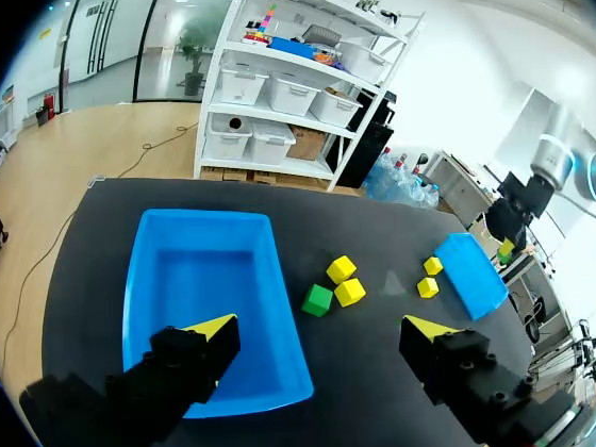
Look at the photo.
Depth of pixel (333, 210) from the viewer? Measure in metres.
Depth: 0.482 m.
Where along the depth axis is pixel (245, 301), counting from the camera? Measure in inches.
Its depth is about 10.8 in.
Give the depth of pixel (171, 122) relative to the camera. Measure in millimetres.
I'd estimate 1890 mm.
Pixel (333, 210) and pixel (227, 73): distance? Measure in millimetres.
Somewhere around 1160 mm.
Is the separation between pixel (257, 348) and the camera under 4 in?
no
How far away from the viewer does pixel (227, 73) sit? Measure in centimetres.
Somewhere near 106.9 cm.
